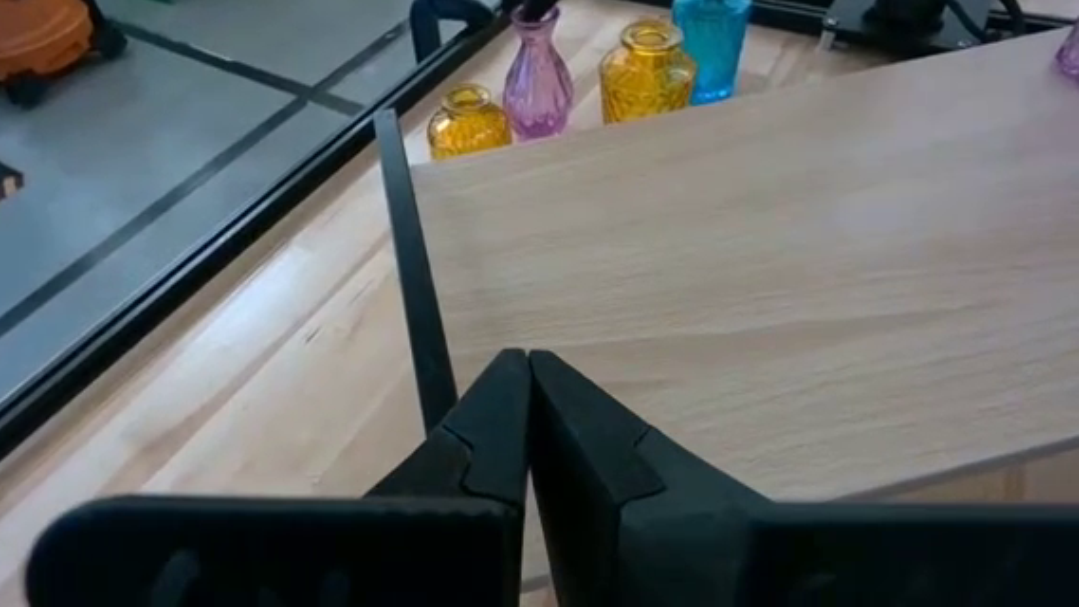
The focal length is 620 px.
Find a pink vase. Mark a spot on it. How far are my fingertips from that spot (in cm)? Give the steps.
Where the fingertips would meet: pixel (533, 378), depth ≈ 11.0 cm
Pink vase: pixel (537, 97), depth ≈ 51.0 cm
Ahead = object depth - fingertip depth = 51.0 - 11.0 = 40.0 cm
Right of the fingertips ≈ 4.1 cm
Down from the fingertips ≈ -16.2 cm
Total distance = sqrt(ahead^2 + right^2 + down^2) = sqrt(40.0^2 + 4.1^2 + (-16.2)^2) = 43.4 cm
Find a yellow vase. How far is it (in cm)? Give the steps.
Position in the image: (647, 69)
Edge pixels: (600, 74), (693, 63)
Size in pixels = sqrt((693 - 600)^2 + (74 - 63)^2) = 94 px
Actual size ≈ 6.9 cm
Distance from the camera = focal length * actual size / size in pixels = 620 * 6.9 / 94 = 45.5 cm
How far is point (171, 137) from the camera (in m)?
2.15
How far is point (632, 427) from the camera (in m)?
0.07
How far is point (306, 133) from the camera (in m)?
2.09
